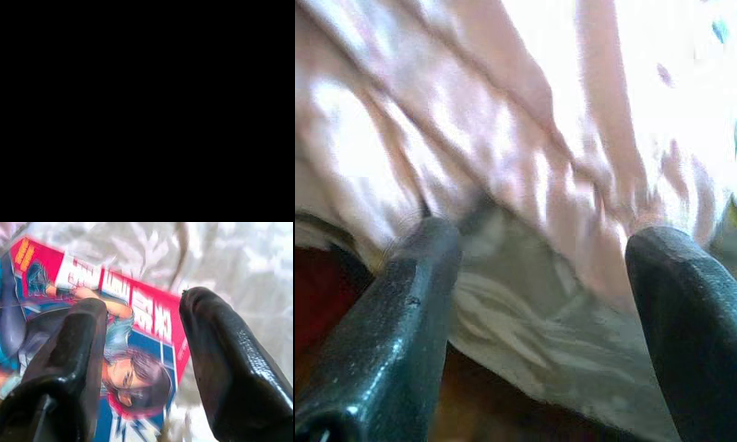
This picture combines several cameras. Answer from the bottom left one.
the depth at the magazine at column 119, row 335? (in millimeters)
Roughly 208 millimeters.
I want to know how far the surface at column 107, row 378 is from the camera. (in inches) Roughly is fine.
Maybe 7 inches.
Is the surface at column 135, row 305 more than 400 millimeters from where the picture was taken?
No.
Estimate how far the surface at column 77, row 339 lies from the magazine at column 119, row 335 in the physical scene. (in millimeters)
About 143 millimeters apart.
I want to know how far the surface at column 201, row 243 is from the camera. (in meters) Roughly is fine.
Roughly 0.29 meters.
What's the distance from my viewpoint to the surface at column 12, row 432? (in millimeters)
Somewhere near 59 millimeters.
